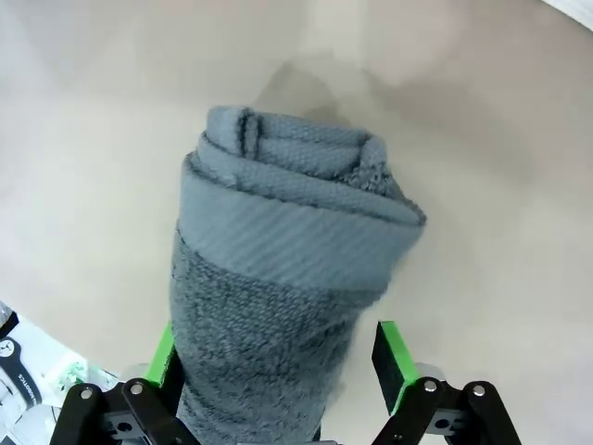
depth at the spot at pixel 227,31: 0.129 m.
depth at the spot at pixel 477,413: 0.076 m.
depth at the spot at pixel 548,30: 0.094 m.
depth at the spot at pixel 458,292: 0.152 m.
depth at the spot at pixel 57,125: 0.169 m.
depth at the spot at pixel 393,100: 0.126 m.
